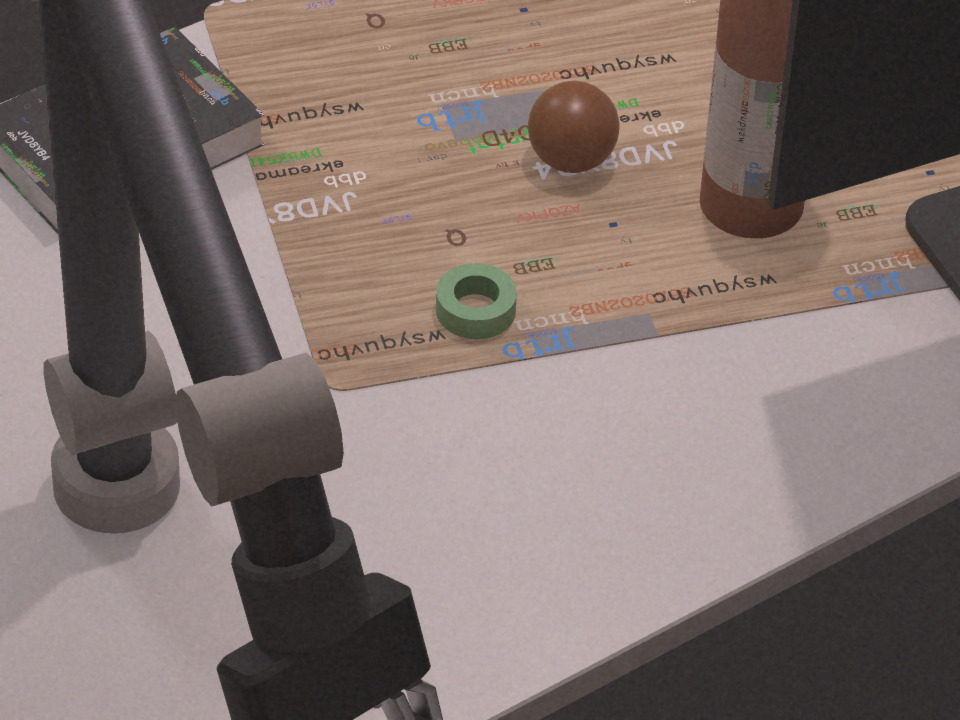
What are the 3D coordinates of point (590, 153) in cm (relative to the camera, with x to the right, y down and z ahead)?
(8.0, -14.9, 253.6)

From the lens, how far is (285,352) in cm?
244.2

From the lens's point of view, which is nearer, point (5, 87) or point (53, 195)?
point (53, 195)

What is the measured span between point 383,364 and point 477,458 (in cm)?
10.6

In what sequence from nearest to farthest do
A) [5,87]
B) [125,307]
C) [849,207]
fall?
[125,307] → [849,207] → [5,87]

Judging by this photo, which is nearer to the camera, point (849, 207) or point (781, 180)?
point (781, 180)

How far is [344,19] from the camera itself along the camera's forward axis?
8.808 feet

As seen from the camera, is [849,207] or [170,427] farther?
[849,207]

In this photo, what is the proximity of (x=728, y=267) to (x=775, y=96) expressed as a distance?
142 mm

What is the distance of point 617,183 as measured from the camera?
8.425ft

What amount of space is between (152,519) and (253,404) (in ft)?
1.725

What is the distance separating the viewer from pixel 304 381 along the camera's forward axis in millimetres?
1823

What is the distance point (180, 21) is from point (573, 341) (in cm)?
133.1

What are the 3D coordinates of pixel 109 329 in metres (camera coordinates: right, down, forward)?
(-0.232, -0.019, 2.208)

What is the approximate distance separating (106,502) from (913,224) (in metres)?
0.632

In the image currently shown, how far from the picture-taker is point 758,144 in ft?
8.092

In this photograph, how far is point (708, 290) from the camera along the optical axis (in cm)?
249.5

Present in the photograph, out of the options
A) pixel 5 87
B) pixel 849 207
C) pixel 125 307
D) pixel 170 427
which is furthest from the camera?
pixel 5 87

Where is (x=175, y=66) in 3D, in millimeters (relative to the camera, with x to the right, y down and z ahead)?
(-224, -216, 2596)

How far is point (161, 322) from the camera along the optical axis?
2458mm

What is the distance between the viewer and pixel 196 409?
1807 millimetres

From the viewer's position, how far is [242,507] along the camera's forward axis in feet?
6.043

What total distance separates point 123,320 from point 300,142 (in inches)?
16.30
